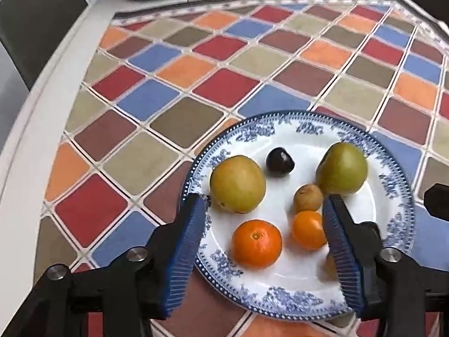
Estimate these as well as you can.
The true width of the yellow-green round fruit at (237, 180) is 4.6 cm.
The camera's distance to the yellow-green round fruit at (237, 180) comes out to 22.7 cm.
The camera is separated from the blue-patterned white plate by 19.8 cm.
